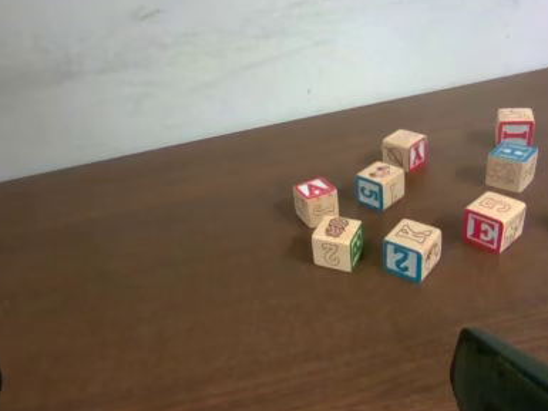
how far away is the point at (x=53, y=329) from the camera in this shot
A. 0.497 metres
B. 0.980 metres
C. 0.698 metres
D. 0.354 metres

D.

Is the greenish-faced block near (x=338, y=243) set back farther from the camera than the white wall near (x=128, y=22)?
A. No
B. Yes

A.

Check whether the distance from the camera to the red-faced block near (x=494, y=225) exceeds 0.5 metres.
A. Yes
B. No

B.

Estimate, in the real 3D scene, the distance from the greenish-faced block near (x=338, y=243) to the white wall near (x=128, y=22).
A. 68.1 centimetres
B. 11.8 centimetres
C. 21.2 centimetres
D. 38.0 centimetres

D.

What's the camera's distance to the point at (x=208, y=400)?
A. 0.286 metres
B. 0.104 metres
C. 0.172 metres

A.

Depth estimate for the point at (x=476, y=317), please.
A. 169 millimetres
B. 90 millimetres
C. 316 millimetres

C.

